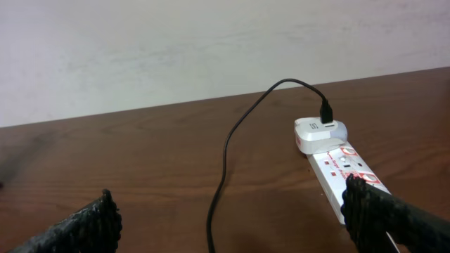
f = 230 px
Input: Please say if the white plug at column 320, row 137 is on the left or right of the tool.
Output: Hmm, right.
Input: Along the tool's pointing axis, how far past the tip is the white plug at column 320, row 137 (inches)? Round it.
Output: That'd be 8 in.
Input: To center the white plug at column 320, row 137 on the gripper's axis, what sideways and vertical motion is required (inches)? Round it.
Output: Move 5 in to the right and 3 in down.
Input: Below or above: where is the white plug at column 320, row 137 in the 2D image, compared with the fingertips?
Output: In the 2D image, the white plug at column 320, row 137 is above the fingertips.
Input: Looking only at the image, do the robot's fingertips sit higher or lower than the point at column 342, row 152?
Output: The robot's fingertips are lower in the image.
